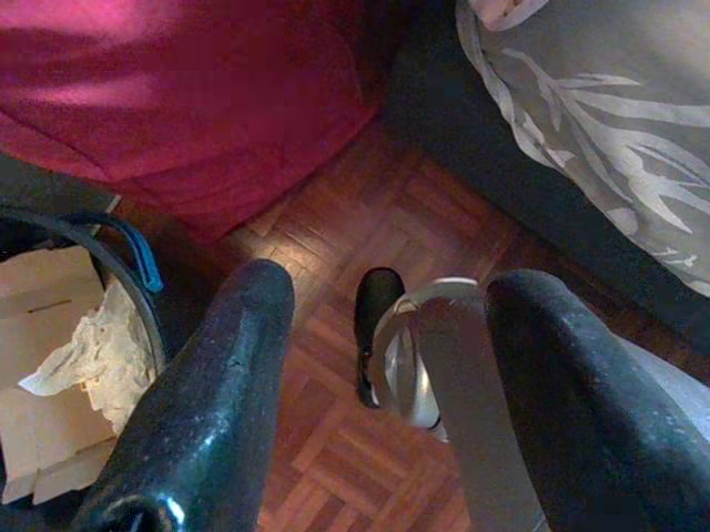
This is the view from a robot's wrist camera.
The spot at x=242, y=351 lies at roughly 3 in from the camera.
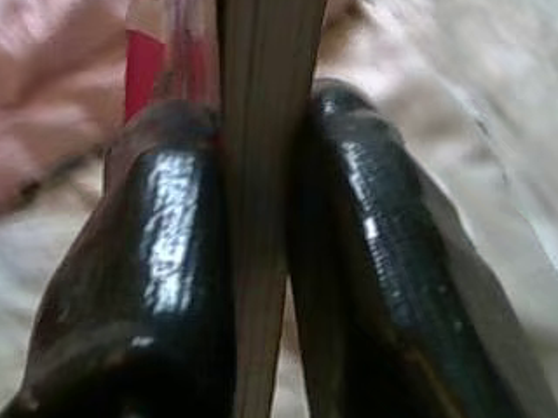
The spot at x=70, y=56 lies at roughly 15 in from the camera.
